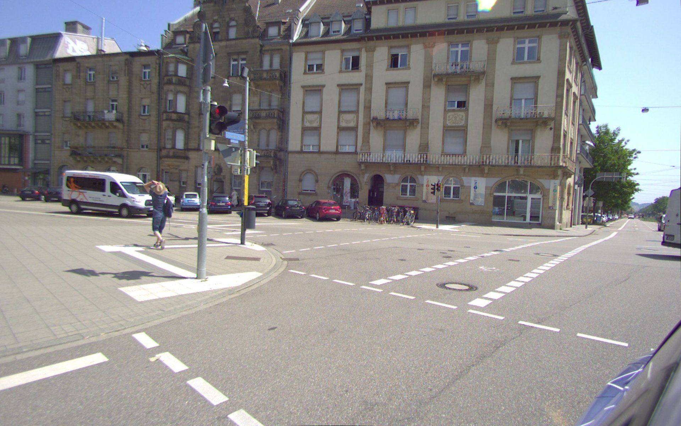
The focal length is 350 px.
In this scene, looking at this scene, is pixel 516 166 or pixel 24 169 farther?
pixel 24 169

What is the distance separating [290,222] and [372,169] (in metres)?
10.8

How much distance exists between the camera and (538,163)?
27350mm

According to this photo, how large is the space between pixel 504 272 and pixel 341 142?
25.2 m

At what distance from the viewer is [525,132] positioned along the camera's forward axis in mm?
27990

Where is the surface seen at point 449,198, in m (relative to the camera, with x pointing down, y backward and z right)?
(-0.87, -29.41, 9.52)

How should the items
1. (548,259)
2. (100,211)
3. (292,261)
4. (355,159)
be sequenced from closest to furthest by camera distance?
(292,261)
(548,259)
(100,211)
(355,159)

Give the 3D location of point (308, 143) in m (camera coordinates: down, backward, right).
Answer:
(-5.87, -33.05, -2.54)

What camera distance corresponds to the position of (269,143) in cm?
3413

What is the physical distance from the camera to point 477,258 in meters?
10.3

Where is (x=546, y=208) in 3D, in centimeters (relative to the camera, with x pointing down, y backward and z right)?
(-5, -2743, 1642)

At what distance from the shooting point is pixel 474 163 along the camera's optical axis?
28344 millimetres

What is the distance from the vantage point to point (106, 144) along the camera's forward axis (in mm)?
38996

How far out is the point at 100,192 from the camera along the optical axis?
20096 mm

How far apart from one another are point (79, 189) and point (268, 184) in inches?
651

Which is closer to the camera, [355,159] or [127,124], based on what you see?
[355,159]

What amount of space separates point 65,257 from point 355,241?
30.4 ft

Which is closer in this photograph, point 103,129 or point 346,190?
point 346,190

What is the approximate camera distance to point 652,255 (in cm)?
1265

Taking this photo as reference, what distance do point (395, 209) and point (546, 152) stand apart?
1219cm

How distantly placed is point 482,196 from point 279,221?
54.5ft

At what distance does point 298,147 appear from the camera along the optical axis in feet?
109

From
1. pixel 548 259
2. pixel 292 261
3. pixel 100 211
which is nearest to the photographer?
pixel 292 261
